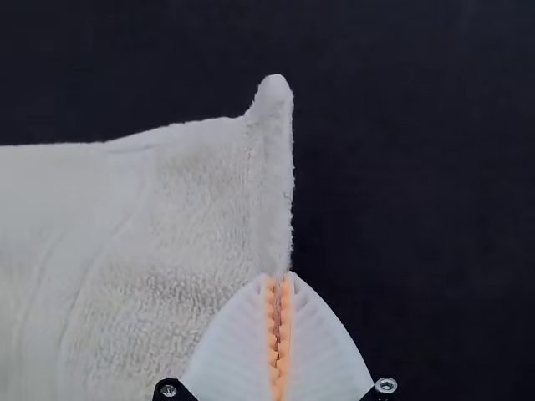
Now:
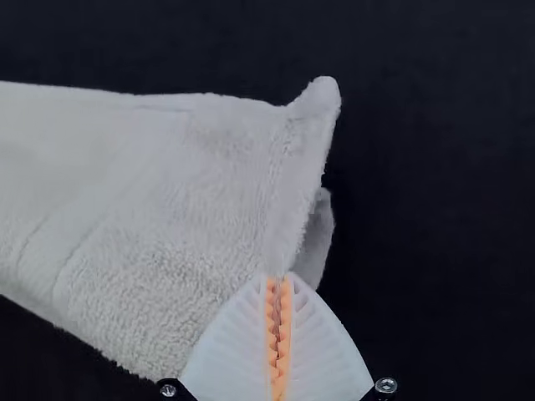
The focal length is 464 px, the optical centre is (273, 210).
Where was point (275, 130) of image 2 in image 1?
moved
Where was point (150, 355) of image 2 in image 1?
out of view
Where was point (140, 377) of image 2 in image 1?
out of view
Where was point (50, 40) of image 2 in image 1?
out of view
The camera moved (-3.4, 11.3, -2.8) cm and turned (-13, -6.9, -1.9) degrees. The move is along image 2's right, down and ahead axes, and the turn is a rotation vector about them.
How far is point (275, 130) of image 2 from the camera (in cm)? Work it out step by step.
Match in image 1: it moved, so can't triangulate
Depth ≈ 16.8 cm
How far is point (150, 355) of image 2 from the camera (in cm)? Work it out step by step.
Match in image 1: out of view, so can't triangulate
Depth ≈ 15.4 cm
